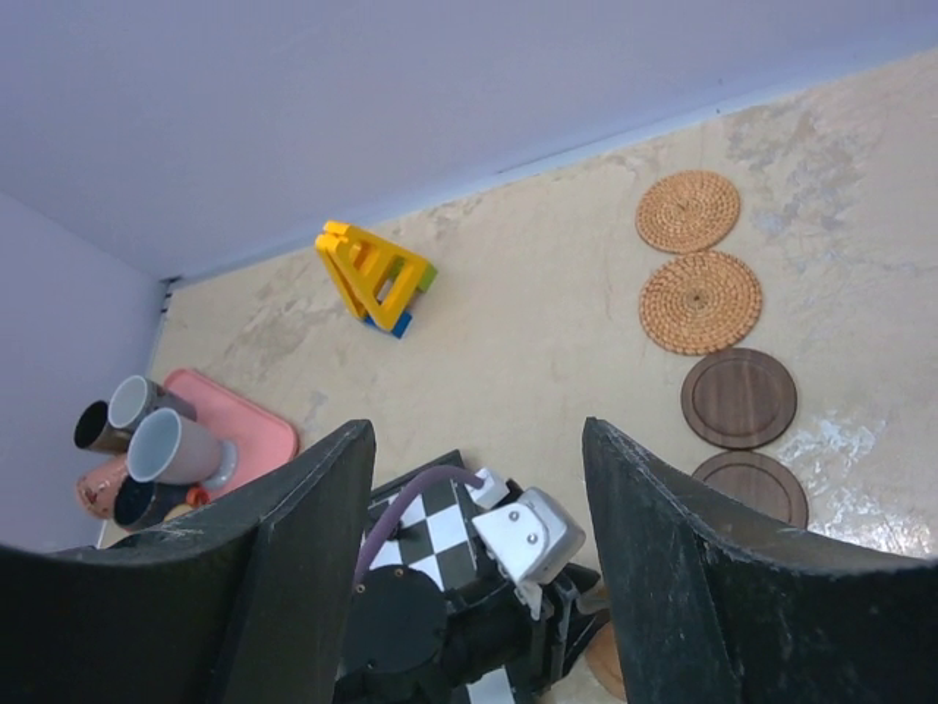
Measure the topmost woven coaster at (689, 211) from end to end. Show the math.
Real span ~ 9.8 cm
Endpoints: (638, 211), (739, 211)
Span in pixels = 739 - 638 = 101 px
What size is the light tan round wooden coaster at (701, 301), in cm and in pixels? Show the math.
Real span ~ 10.7 cm
Endpoints: (645, 331), (754, 276)
Span in pixels = sqrt((754 - 645)**2 + (331 - 276)**2) = 122 px
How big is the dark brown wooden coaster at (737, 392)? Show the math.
Real span ~ 8.7 cm
Endpoints: (739, 348), (739, 448)
Span in pixels = 448 - 348 = 100 px
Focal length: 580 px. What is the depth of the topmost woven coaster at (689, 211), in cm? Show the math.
Depth = focal length * real span / span in pixels = 580 * 9.8 / 101 = 56.3 cm
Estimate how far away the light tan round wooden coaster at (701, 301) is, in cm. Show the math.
Depth = focal length * real span / span in pixels = 580 * 10.7 / 122 = 50.9 cm
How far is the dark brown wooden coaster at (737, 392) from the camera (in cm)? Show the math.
Depth = focal length * real span / span in pixels = 580 * 8.7 / 100 = 50.5 cm
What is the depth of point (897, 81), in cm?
53.6
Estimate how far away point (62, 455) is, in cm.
80.9
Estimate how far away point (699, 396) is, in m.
0.496
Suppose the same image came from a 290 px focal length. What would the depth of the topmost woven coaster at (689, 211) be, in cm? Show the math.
Depth = focal length * real span / span in pixels = 290 * 9.8 / 101 = 28.1 cm
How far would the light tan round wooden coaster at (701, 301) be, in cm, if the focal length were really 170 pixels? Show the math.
Depth = focal length * real span / span in pixels = 170 * 10.7 / 122 = 14.9 cm
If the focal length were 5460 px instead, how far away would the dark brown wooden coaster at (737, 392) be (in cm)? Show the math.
Depth = focal length * real span / span in pixels = 5460 * 8.7 / 100 = 475.0 cm
